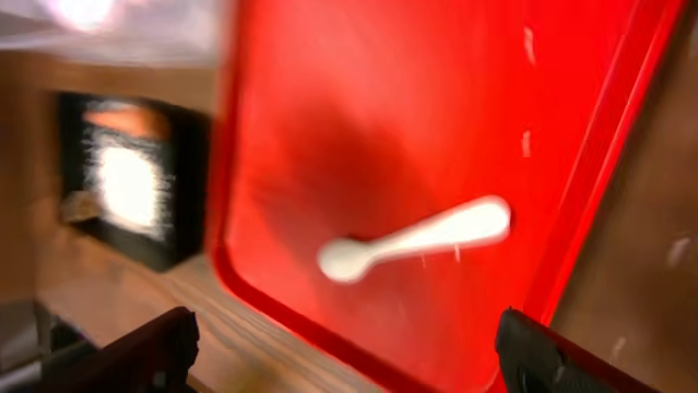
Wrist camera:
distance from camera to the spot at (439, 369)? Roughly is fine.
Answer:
27 centimeters from the camera.
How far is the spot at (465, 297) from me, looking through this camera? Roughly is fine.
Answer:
About 25 centimeters.
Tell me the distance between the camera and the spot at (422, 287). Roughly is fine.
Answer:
I'd estimate 26 centimeters.
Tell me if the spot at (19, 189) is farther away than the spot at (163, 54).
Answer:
yes
